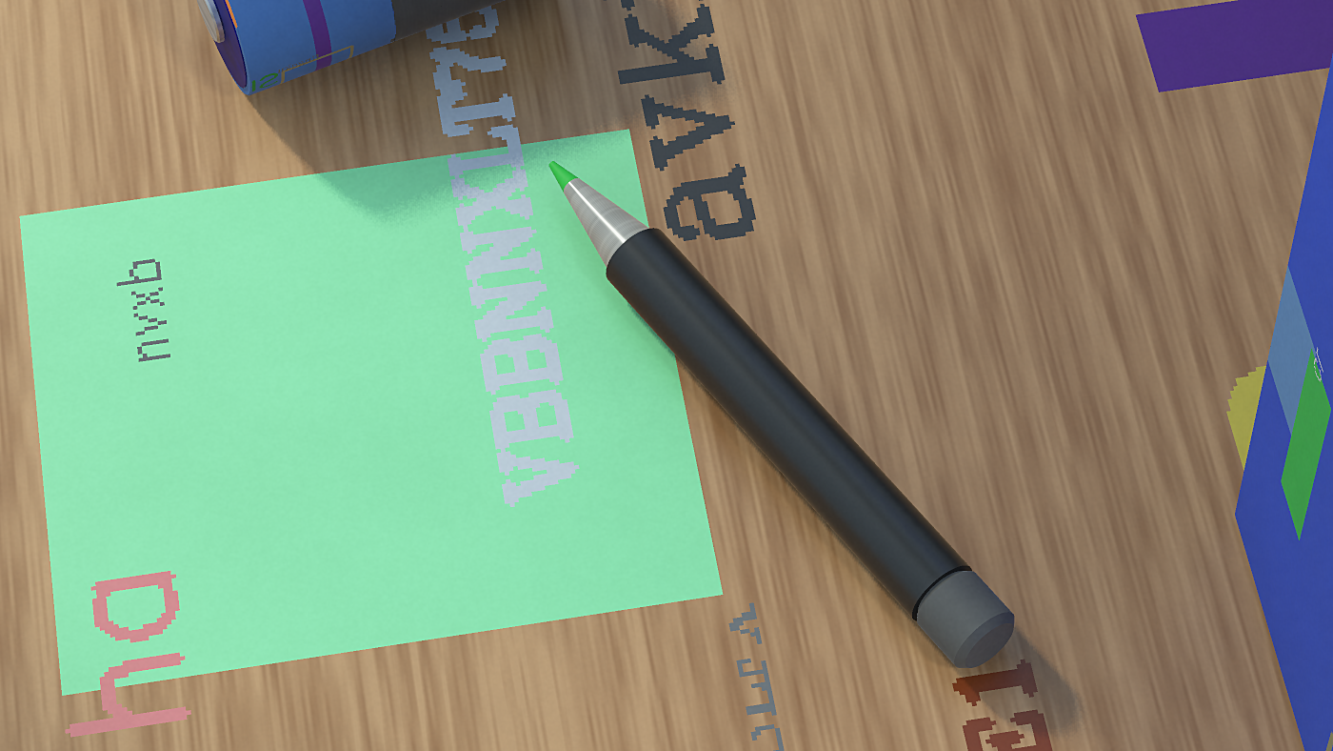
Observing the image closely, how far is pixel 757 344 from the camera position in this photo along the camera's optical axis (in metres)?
0.506

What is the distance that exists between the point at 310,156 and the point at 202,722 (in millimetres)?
91

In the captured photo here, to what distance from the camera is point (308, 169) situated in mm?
534

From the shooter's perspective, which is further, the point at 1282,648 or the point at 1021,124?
the point at 1021,124

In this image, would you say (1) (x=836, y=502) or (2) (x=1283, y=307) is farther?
(1) (x=836, y=502)

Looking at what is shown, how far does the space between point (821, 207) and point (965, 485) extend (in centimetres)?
4.9

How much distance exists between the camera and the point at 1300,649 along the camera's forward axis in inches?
18.69

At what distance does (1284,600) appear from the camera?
1.571 feet

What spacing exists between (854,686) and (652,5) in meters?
0.116

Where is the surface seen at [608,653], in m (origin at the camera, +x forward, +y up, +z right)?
(0.491, -0.036, -0.007)

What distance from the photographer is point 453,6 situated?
53.6cm

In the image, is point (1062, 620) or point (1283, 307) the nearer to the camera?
point (1283, 307)

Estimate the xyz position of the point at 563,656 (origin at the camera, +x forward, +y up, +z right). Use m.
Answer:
(0.491, -0.036, -0.013)

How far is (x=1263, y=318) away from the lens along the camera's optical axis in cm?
51.8

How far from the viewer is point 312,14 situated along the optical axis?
525 mm

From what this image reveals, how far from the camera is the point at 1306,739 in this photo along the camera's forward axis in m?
0.478

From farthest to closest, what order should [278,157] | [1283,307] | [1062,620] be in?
[278,157] → [1062,620] → [1283,307]

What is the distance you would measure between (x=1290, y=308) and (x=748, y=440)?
0.282 ft

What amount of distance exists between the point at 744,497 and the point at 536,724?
0.142 ft

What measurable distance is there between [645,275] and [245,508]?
0.205ft

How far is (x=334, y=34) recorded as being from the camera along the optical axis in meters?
0.529

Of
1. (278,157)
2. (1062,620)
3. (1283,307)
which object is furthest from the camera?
(278,157)

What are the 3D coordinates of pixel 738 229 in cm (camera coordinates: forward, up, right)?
(52.7, 2.0, 1.0)
